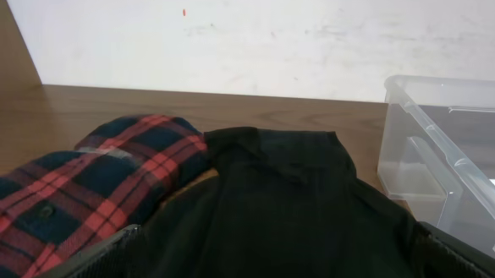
The plaid shirt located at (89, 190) lies to the gripper's left.
To grasp the container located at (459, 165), the jaws have to slide right.
The off-center distance of the dark cloth located at (283, 226) from the gripper centerline is 0.4 inches right.
In this image, the depth of the plaid shirt is roughly 9.9 inches.
